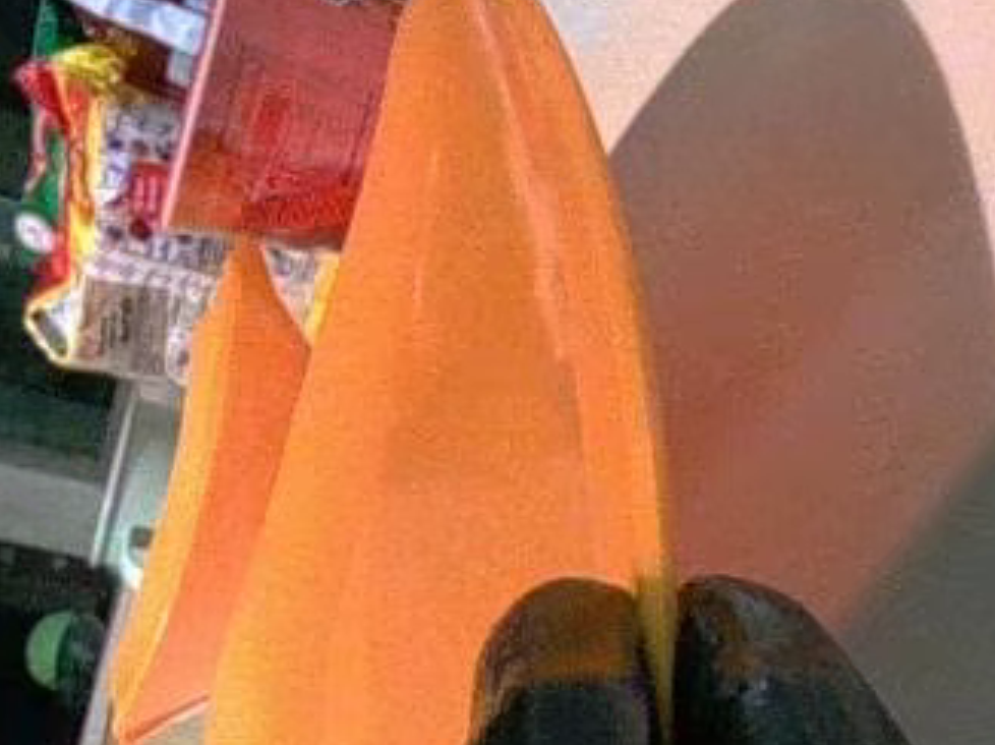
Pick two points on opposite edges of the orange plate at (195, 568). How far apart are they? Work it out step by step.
Physical span ≈ 14.6 cm
Endpoints: (155, 731), (268, 281)
Span in pixels = sqrt((268 - 155)^2 + (731 - 281)^2) = 464 px
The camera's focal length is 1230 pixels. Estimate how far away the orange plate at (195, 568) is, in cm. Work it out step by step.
Depth = focal length * physical span / span in pixels = 1230 * 14.6 / 464 = 38.7 cm
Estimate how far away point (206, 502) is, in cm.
35.1
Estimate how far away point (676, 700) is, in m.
0.09
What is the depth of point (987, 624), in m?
0.14
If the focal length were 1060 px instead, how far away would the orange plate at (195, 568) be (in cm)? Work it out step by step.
Depth = focal length * physical span / span in pixels = 1060 * 14.6 / 464 = 33.4 cm
